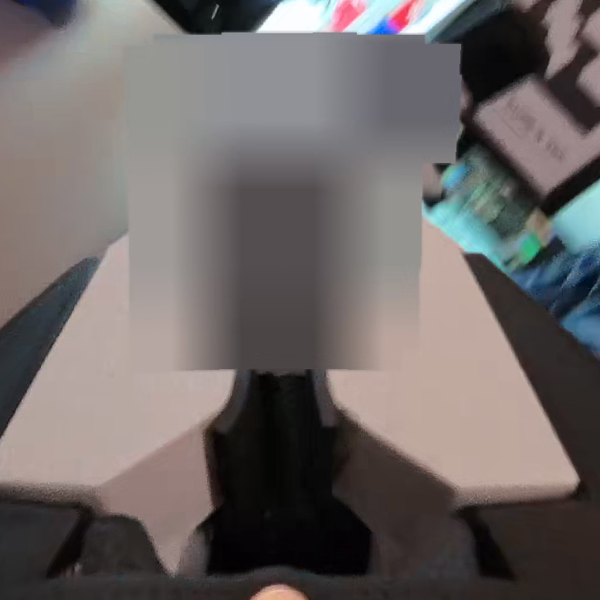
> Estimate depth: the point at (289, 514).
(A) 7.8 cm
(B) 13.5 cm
B
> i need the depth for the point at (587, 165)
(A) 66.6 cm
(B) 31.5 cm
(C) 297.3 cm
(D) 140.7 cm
A
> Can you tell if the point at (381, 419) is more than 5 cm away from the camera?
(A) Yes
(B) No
A
